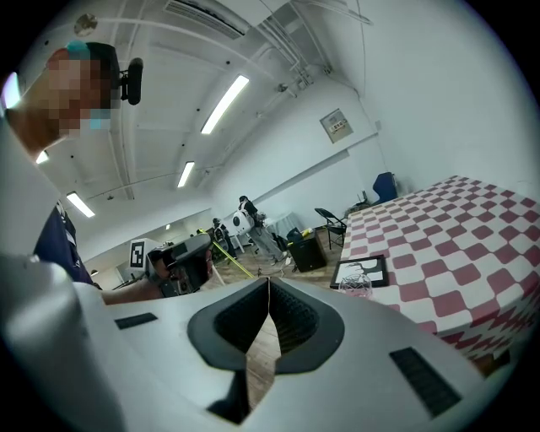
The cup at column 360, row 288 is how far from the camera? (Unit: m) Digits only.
0.316
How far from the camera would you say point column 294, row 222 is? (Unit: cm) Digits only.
292.3
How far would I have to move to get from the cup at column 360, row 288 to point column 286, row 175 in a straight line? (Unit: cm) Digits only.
295.3
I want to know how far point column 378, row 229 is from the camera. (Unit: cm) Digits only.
58.0
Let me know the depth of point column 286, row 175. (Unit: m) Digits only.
3.020
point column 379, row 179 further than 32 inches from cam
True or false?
true
